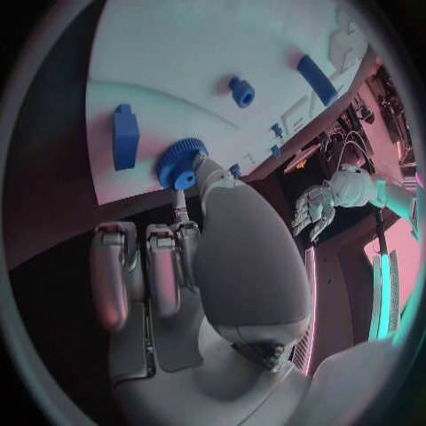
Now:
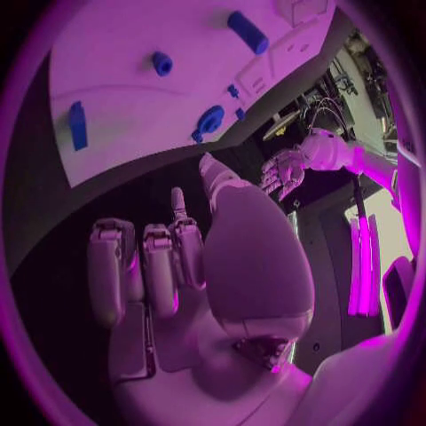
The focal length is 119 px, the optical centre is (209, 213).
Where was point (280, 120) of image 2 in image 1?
[301, 153]
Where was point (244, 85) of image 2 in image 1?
[287, 124]
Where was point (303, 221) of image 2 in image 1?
[321, 257]
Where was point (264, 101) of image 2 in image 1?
[296, 138]
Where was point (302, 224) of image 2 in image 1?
[320, 260]
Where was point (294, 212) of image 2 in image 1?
[312, 247]
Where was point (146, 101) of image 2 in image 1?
[203, 128]
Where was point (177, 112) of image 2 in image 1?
[227, 145]
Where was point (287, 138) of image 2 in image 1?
[307, 171]
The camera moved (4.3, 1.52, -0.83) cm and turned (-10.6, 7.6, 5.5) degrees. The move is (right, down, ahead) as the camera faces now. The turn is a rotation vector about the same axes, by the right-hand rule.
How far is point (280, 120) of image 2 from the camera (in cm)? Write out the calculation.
In image 1: (301, 153)
Lens distortion: too large to triangulate
Depth by eye ≈ 116.9 cm
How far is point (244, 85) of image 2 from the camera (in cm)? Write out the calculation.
In image 1: (287, 124)
Lens distortion: too large to triangulate
Depth by eye ≈ 16.5 cm
